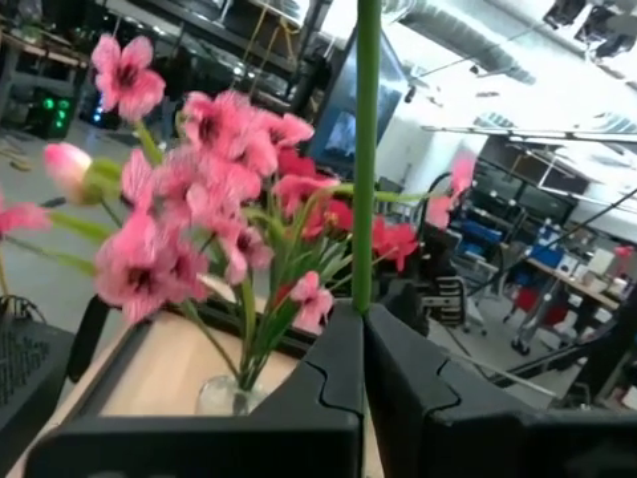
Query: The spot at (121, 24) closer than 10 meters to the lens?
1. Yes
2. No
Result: 1
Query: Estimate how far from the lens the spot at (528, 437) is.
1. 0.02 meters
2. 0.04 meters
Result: 2
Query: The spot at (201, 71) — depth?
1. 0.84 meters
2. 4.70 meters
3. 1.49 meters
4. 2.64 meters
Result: 2
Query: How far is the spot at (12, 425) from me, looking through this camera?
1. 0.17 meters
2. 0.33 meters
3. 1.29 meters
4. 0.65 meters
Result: 4
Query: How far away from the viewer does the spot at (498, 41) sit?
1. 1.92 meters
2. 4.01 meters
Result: 2
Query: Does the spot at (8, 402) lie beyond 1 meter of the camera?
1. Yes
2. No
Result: 2
